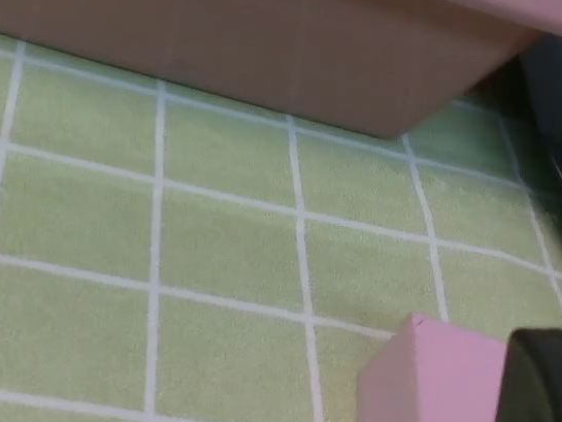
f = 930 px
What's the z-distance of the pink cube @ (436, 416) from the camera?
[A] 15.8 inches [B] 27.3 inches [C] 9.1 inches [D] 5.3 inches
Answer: [C]
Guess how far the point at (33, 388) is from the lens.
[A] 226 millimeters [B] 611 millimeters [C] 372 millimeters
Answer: [A]
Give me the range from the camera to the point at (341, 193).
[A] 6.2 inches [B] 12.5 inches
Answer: [B]
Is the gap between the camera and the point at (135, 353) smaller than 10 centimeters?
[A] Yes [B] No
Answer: [B]
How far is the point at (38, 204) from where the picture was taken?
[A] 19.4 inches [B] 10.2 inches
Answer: [B]
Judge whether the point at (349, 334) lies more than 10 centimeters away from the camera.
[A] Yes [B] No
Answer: [A]
